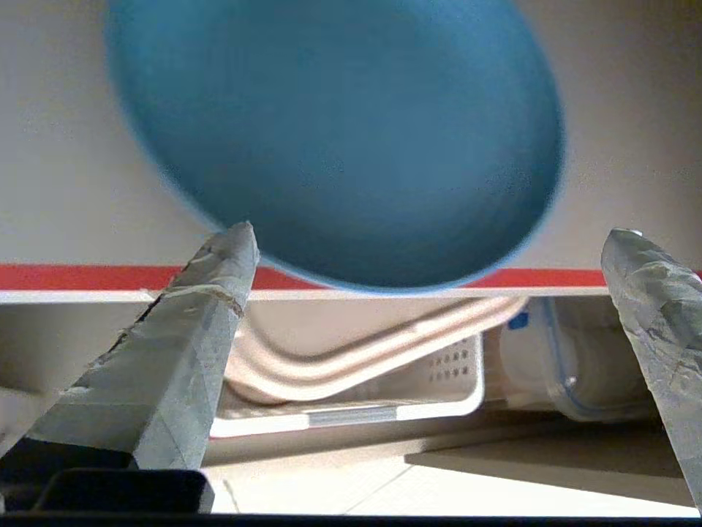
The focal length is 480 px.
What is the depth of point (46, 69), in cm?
17.3
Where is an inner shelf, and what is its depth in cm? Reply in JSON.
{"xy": [33, 278], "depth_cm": 15.6}
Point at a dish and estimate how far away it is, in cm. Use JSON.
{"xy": [332, 138], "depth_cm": 21.4}
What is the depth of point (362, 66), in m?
0.23
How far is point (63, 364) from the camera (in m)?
0.49
